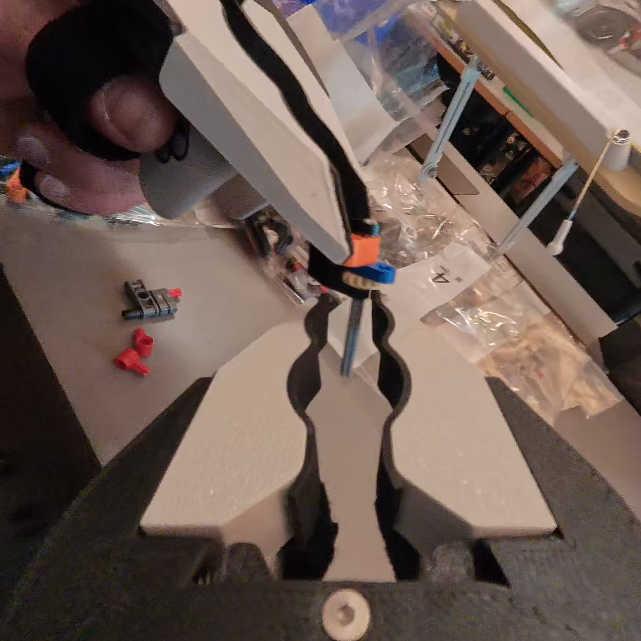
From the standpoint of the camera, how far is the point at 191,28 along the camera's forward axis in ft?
0.337

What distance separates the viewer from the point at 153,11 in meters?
0.099

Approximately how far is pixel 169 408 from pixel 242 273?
0.194 m

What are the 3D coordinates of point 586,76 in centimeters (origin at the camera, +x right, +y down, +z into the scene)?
(21.2, -19.2, 31.2)

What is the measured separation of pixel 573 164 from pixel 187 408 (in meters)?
0.381

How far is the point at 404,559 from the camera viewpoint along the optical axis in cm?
19.9

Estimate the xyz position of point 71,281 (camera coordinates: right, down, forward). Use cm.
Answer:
(-12.3, -1.8, 21.4)

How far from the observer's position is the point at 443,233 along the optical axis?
35.4cm

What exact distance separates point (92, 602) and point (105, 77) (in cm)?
12.3

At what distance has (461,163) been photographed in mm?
678

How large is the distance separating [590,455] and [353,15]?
40.4cm

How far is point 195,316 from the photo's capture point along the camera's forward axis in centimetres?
23.6

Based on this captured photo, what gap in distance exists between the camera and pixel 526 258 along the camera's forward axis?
56.3 centimetres

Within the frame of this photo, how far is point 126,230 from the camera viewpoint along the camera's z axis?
251mm

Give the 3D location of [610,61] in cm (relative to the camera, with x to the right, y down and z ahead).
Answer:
(23.1, -20.3, 31.1)

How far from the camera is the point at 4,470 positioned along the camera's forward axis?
0.137 metres
